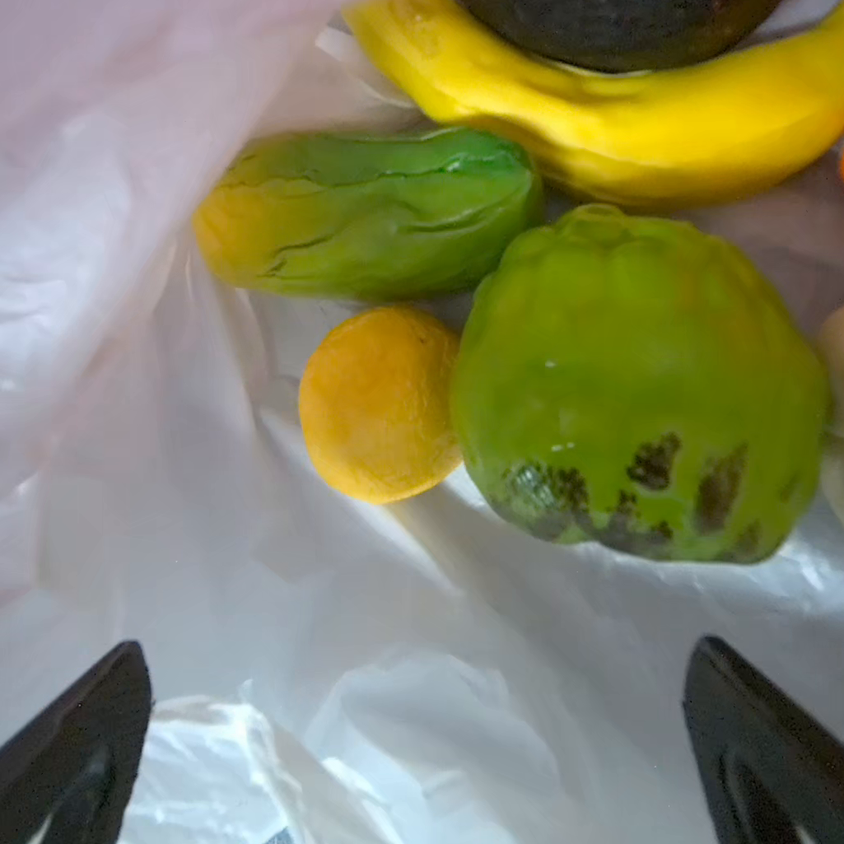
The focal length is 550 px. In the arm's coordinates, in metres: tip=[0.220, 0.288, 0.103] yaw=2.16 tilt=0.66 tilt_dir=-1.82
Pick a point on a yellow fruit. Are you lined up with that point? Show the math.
Yellow fruit: pixel (379, 373)
Going straight down, the gripper lands at: (542, 539)
Offset right in the picture: about -0.033 m
Offset up in the picture: about 0.047 m
Picture right, in the arm's axes = (cos(yaw), sin(yaw)) = (cos(2.16), sin(2.16)) = (-0.556, 0.831)
Picture up, in the arm's axes = (-sin(yaw), cos(yaw)) = (-0.831, -0.556)
Move = offset right * picture right + offset up * picture up = -0.033 * (-0.556, 0.831) + 0.047 * (-0.831, -0.556) = (-0.021, -0.054) m
Goal = tip + move = (0.220, 0.288) + (-0.021, -0.054) = (0.199, 0.234) m
Length of the move = sqrt((-0.021)^2 + (-0.054)^2) = 0.058 m
Lined up (within 0.02 m)? 0.058 >= 0.02, so no
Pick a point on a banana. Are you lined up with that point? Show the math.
Banana: pixel (697, 136)
Going straight down, the gripper lands at: (542, 539)
Offset right in the picture: about 0.043 m
Offset up in the picture: about 0.102 m
Picture right, in the arm's axes = (cos(yaw), sin(yaw)) = (cos(2.16), sin(2.16)) = (-0.556, 0.831)
Picture up, in the arm's axes = (-sin(yaw), cos(yaw)) = (-0.831, -0.556)
Move = offset right * picture right + offset up * picture up = 0.043 * (-0.556, 0.831) + 0.102 * (-0.831, -0.556) = (-0.109, -0.021) m
Goal = tip + move = (0.220, 0.288) + (-0.109, -0.021) = (0.111, 0.267) m
Length of the move = sqrt((-0.109)^2 + (-0.021)^2) = 0.111 m
Lined up (within 0.02 m)? 0.111 >= 0.02, so no
